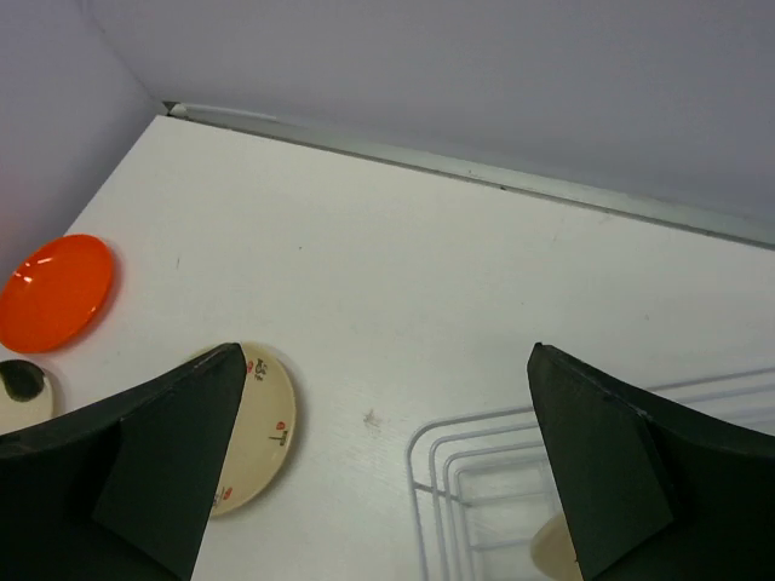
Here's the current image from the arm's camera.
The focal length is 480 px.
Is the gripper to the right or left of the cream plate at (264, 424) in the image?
Right.
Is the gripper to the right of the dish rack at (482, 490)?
No.
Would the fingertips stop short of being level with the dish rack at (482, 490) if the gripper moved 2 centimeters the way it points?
Yes.
